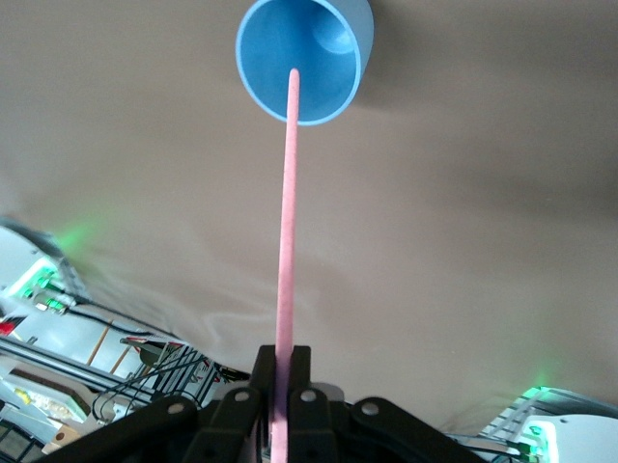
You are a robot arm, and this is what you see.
Of the spot at pixel 369,325 and the stick at 286,240, the shallower in depth is the stick at 286,240.
Measured from the camera, the spot at pixel 256,122 is 38.3 cm away.
Relative to the camera, the spot at pixel 566,133 sits at a depth of 30.2 cm.
